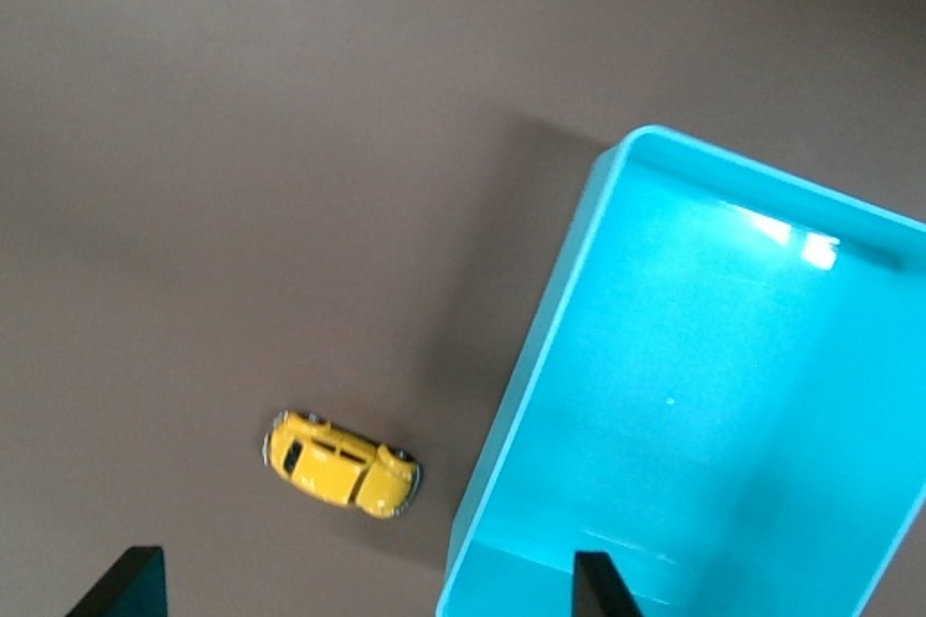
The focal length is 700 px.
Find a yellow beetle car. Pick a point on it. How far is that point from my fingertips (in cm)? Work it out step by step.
Where the fingertips would meet: pixel (375, 567), depth ≈ 16.4 cm
Yellow beetle car: pixel (322, 459), depth ≈ 48.2 cm
Ahead = object depth - fingertip depth = 48.2 - 16.4 = 31.8 cm
Right of the fingertips ≈ -5.8 cm
Down from the fingertips ≈ 4.1 cm
Total distance = √(ahead² + right² + down²) = √(31.8² + (-5.8)² + 4.1²) = 32.6 cm
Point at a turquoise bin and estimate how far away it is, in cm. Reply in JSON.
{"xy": [747, 391], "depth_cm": 49.1}
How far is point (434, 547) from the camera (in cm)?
52.6
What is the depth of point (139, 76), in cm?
46.0
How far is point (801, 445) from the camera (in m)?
0.49
